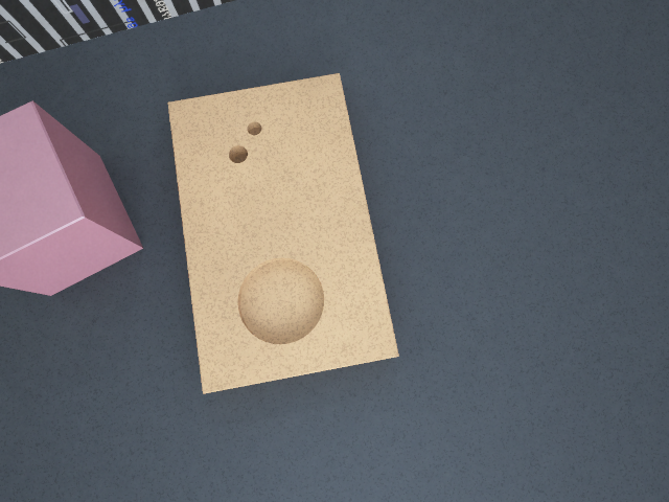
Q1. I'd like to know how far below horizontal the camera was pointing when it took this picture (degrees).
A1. 78°

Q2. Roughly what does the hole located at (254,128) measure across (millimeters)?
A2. 8 millimeters

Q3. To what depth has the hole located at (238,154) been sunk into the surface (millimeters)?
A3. 12 millimeters

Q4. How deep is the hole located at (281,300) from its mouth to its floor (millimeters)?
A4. 6 millimeters

